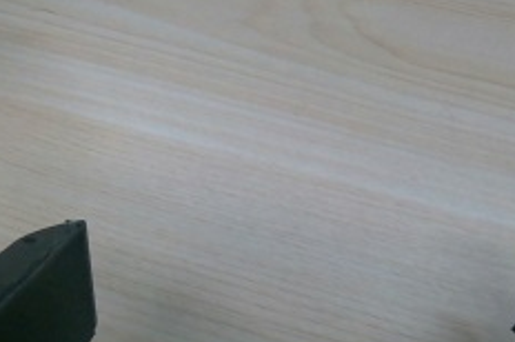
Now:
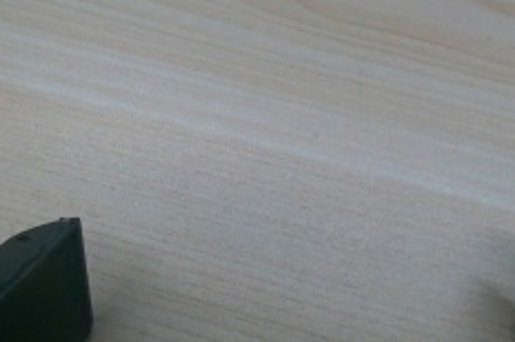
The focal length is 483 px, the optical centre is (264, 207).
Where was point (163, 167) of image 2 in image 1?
[274, 209]
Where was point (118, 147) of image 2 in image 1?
[230, 189]
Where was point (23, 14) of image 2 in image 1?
[128, 60]
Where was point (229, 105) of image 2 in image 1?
[330, 149]
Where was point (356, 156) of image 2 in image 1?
[454, 200]
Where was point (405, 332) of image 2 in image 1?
out of view
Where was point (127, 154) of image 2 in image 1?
[239, 196]
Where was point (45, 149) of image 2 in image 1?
[162, 191]
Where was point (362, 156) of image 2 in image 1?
[461, 200]
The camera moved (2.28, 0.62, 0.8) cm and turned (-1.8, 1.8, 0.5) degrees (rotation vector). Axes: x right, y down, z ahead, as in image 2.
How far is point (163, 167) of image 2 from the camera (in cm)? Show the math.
Match in image 1: (274, 209)
Lens distortion: small
Without the rotation = (274, 209) rotated by (1.8, -1.8, -0.5) degrees = (259, 194)
Parallax in x = 259 - 163 = 96 px
Pixels from centre = 259 - 264 = -5 px
Depth = (focal length · move right - pixels from centre · move ahead) / parallax = (483 · 2.28 - (-5) · 0.8) / 96 = (1101.24 - (-4)) / 96 = 1105.24 / 96 = 11.5 cm
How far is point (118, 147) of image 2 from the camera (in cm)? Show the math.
Match in image 1: (230, 189)
Lens distortion: small
Without the rotation = (230, 189) rotated by (1.8, -1.8, -0.5) degrees = (214, 174)
Parallax in x = 214 - 118 = 96 px
Pixels from centre = 214 - 264 = -50 px
Depth = (focal length · move right - pixels from centre · move ahead) / parallax = (483 · 2.28 - (-50) · 0.8) / 96 = (1101.24 - (-40)) / 96 = 1141.24 / 96 = 11.9 cm
